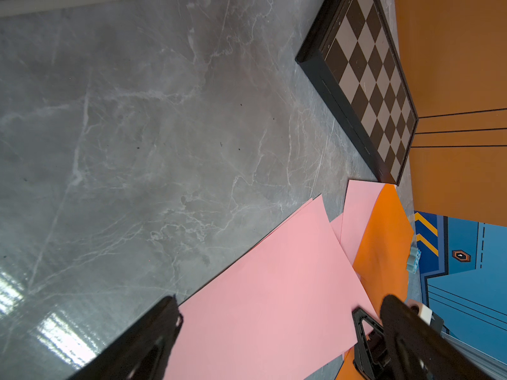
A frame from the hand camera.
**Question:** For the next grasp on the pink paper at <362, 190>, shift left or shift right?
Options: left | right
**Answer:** right

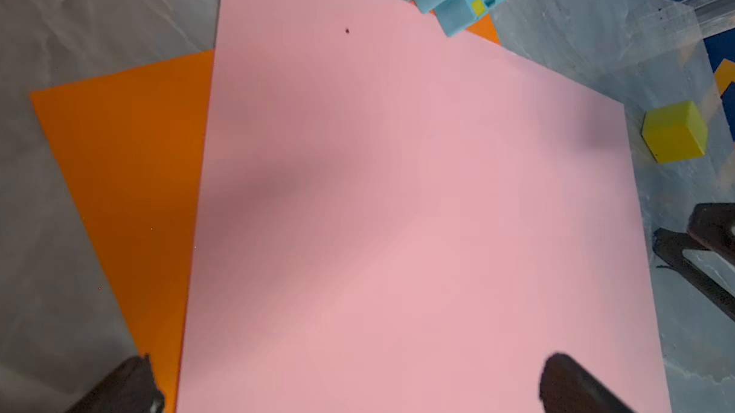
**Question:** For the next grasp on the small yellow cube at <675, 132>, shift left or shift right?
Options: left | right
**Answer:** right

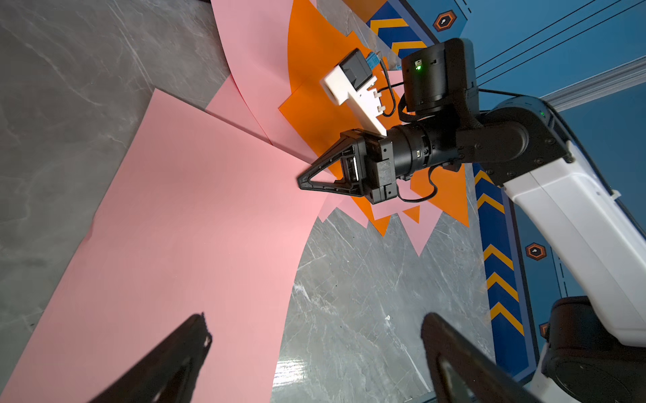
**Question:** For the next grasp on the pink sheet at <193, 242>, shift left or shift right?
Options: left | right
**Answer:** left

